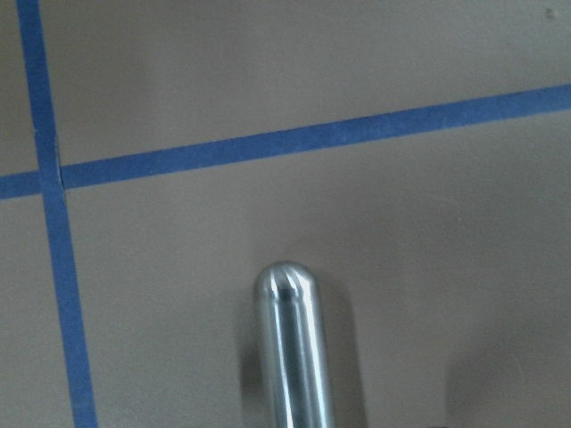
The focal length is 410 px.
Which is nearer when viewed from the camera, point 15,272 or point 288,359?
point 288,359

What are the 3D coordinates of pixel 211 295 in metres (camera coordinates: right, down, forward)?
(-0.030, 0.031, 0.165)

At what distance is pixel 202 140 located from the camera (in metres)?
0.17

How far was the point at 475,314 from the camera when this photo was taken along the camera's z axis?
157mm

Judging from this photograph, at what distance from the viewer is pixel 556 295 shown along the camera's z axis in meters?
0.15

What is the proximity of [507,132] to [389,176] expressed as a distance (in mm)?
47

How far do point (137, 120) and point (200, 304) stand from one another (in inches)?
3.08

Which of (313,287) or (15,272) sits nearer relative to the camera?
(313,287)

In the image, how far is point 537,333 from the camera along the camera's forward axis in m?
0.16

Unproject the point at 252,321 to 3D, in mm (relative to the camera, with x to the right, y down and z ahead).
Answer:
(-13, 41, 164)

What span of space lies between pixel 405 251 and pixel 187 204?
87 mm

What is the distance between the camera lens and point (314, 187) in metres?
0.16

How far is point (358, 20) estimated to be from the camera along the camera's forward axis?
162mm

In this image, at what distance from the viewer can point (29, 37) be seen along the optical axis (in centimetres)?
17.2

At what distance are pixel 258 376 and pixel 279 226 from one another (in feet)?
0.20

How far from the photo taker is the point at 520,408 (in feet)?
0.51

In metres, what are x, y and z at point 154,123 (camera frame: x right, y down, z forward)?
(-0.053, -0.038, 0.167)

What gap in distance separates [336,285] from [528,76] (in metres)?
0.11

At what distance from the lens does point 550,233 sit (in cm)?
15.6

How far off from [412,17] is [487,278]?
104 mm
